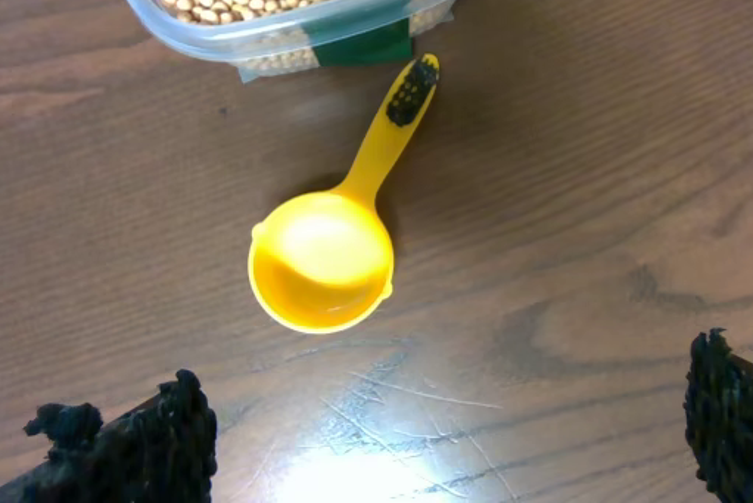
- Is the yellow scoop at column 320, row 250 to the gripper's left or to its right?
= left
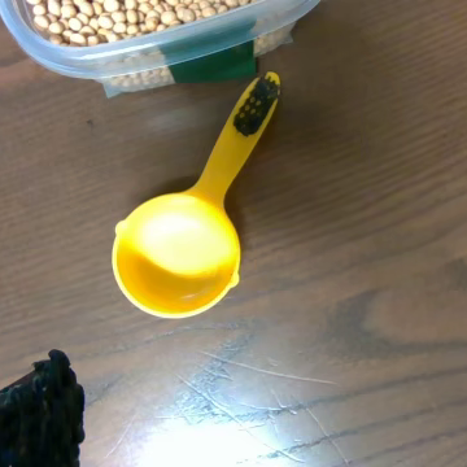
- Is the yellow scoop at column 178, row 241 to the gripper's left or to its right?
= left
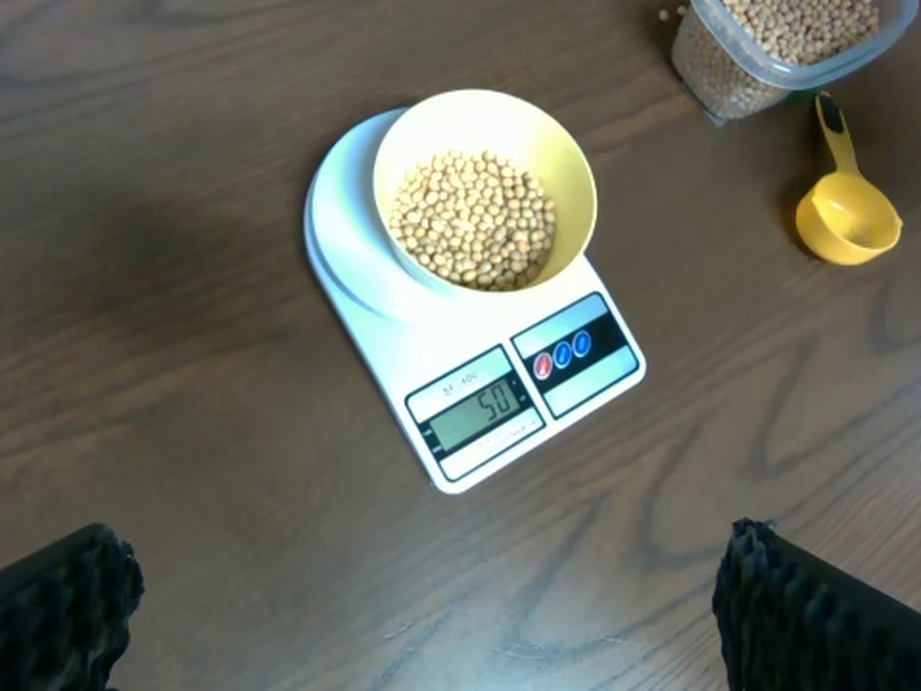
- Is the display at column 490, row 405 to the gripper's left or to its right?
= right
